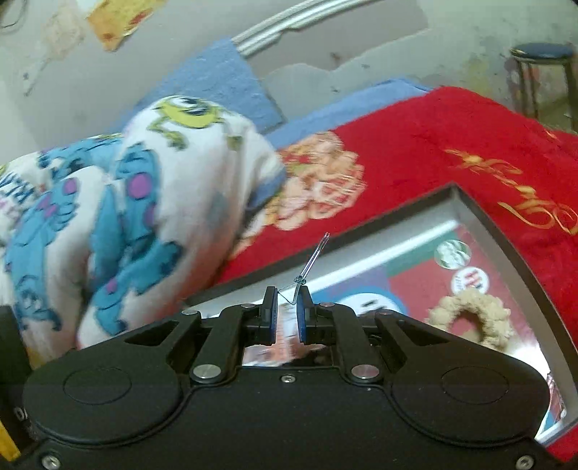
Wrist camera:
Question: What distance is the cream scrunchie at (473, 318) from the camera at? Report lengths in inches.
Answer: Around 5.8 inches

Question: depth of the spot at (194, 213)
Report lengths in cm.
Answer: Around 31.7 centimeters

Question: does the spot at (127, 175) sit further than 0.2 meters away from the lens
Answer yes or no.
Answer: Yes

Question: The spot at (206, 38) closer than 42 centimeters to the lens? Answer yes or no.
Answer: No

